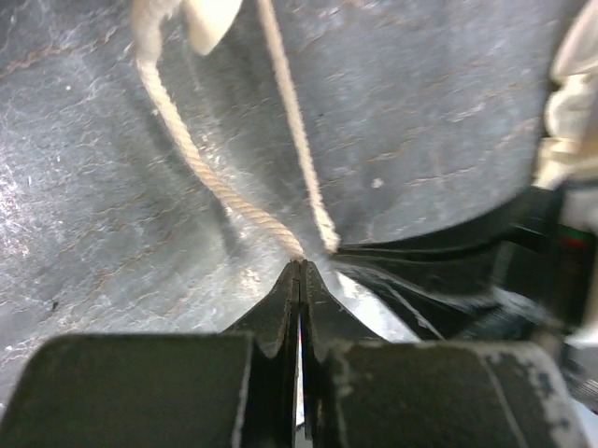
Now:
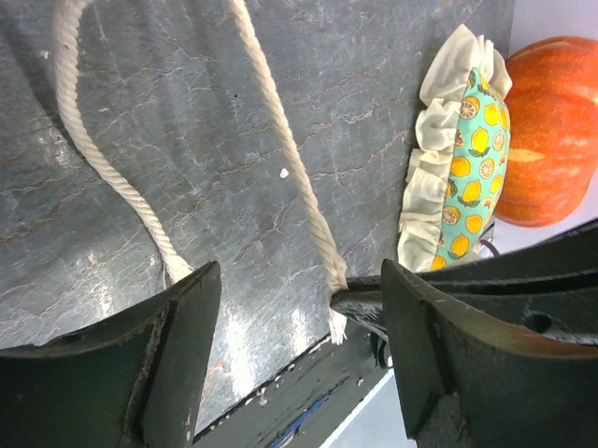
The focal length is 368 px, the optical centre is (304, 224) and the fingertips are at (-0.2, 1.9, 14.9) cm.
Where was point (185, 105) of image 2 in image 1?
[272, 132]
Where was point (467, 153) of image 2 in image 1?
out of view
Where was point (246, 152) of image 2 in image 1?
[334, 167]
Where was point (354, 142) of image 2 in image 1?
[461, 141]
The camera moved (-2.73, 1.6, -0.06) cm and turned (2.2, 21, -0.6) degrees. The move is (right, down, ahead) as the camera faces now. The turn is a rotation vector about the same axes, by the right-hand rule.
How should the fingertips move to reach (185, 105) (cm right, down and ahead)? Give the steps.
Match in image 1: (272, 132)
Lens distortion: small
Without the rotation = (272, 132) rotated by (-2.2, -21, 0.6) degrees = (127, 137)
Shift in x = 127 - 185 = -58 px
Pixels from centre = 127 - 304 = -177 px
Depth = (focal length · move right - pixels from centre · move ahead) / shift = (368 · (-2.73) - (-177) · (-0.06)) / (-58) = (-1004.64 - 10.62) / (-58) = -1015.26 / (-58) = 17.5 cm
Right of the camera = (x - centre x) · depth / focal length = (185 - 304) · 17.5 / 368 = -5.7 cm
Down from the camera = (y - centre y) · depth / focal length = (105 - 224) · 17.5 / 368 = -5.7 cm
From the fingertips = (right, down, depth) - fingertips = (-5.7, -5.7, 17.5) - (-0.2, 1.9, 14.9) = (-5.5, -7.6, 2.6) cm
Between the fingers? no
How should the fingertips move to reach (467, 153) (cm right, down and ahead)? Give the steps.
Match in image 1: out of view, so can't triangulate
Depth by eye ≈ 34.4 cm
Right of the camera ≈ 15.4 cm
Down from the camera ≈ -6.7 cm
From the fingertips = (right, down, depth) - fingertips = (15.4, -6.7, 34.4) - (-0.2, 1.9, 14.9) = (15.6, -8.6, 19.5) cm
Between the fingers? no
